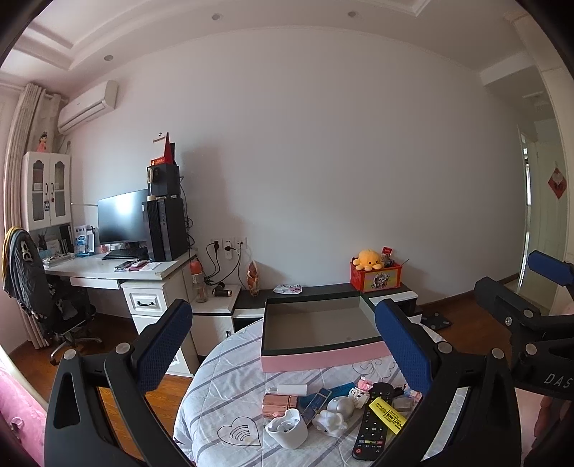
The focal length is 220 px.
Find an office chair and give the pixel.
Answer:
(32, 283)

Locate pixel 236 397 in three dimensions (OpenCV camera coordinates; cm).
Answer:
(-8.1, 28.3, 30.7)

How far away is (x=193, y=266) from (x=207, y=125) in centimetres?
97.9

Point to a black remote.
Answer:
(371, 426)

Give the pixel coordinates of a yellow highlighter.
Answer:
[388,414]

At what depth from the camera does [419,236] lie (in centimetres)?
152.2

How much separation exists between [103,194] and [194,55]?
141.7 centimetres

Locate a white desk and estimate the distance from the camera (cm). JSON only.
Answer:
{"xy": [118, 276], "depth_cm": 96.3}

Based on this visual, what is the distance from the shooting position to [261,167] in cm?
142.9

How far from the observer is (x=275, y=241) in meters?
1.503

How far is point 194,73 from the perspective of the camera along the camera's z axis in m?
1.296

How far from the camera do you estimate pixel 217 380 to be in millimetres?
348

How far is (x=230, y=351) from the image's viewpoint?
0.444m

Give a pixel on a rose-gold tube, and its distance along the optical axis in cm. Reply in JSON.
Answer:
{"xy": [280, 401], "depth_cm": 27.3}

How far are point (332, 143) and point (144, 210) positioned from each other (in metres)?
1.294

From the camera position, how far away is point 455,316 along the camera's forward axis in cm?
142.3

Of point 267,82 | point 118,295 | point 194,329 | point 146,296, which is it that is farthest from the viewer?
point 118,295

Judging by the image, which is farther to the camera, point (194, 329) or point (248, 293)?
point (248, 293)

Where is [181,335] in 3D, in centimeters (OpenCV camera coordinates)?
(-4.9, 4.8, 9.1)

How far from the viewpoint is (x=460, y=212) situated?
4.919ft

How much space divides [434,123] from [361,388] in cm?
203.5

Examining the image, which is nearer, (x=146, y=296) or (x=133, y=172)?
(x=146, y=296)
